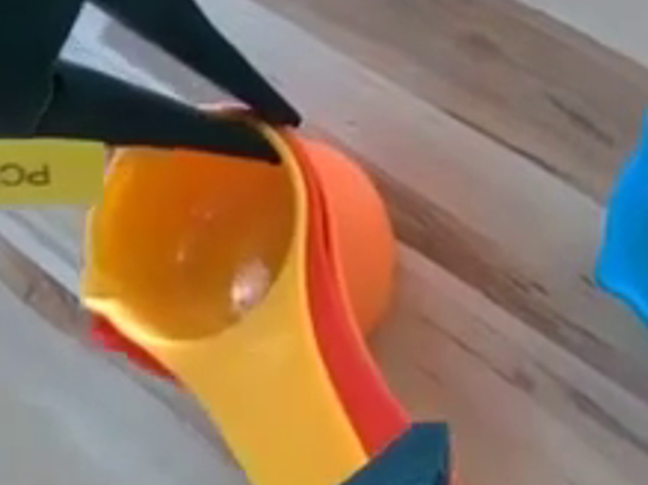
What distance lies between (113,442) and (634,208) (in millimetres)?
218

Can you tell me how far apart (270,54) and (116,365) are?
131 millimetres

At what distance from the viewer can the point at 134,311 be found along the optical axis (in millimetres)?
289

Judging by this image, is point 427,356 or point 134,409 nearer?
point 427,356

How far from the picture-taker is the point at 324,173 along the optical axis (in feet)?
0.918

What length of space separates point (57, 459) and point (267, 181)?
0.161 meters

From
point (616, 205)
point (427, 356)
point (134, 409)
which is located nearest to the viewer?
point (616, 205)

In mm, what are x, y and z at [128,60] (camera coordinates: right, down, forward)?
(-74, -70, 395)

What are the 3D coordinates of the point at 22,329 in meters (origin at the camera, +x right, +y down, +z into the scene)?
(-0.118, 0.036, 0.404)

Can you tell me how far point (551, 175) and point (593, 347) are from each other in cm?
5.7

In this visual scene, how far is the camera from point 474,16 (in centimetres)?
32.4

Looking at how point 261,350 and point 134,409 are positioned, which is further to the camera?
point 134,409

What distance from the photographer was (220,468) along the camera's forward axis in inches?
13.67

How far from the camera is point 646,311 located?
0.827 feet

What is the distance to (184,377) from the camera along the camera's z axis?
0.276m

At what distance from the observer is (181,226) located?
299 millimetres

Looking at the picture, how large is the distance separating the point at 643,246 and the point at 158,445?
197 millimetres

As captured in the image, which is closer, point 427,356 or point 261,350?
point 261,350

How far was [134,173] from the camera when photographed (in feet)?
0.946

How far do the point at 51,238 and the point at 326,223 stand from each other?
171 millimetres

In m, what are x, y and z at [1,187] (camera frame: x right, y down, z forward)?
(-0.076, -0.013, 0.248)

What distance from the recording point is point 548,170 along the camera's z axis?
0.302m

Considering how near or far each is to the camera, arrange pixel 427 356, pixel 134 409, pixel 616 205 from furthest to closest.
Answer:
pixel 134 409, pixel 427 356, pixel 616 205
